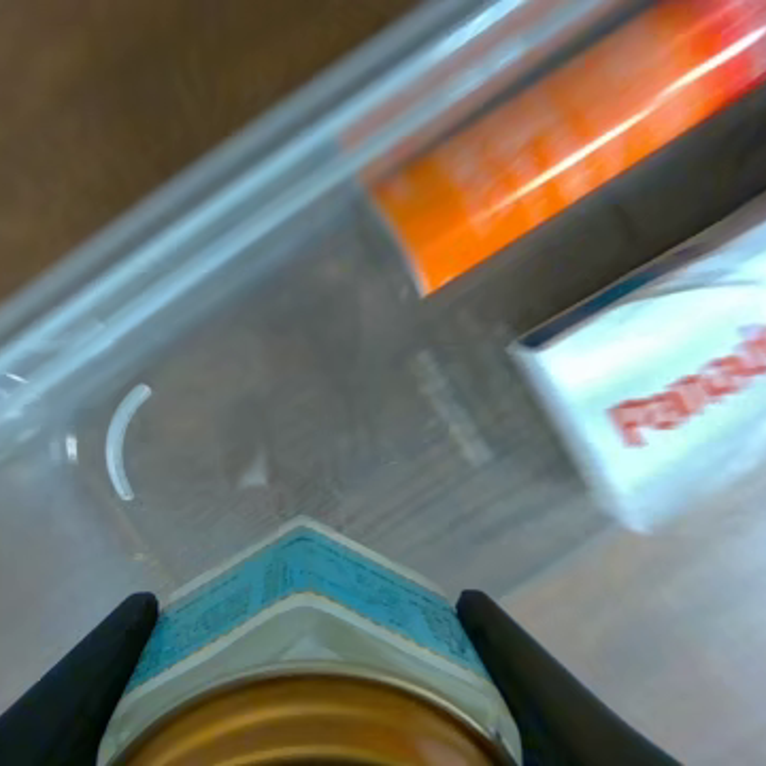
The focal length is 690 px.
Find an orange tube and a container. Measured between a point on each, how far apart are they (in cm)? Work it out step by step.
Orange tube: pixel (698, 50), depth ≈ 14.0 cm
Container: pixel (220, 386), depth ≈ 17.8 cm
Offset across the image ≈ 12.4 cm
Depth offset = 17.8 - 14.0 = 3.8 cm
Distance = √(offset across the image² + depth offset²) = √(12.4² + 3.8²) = 13.0 cm
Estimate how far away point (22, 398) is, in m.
0.18
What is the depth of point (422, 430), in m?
0.18
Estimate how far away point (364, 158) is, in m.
0.17
